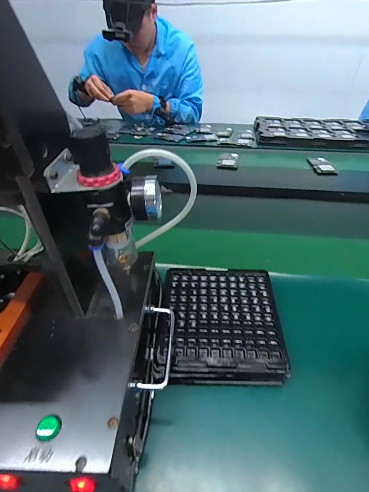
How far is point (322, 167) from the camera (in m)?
0.896
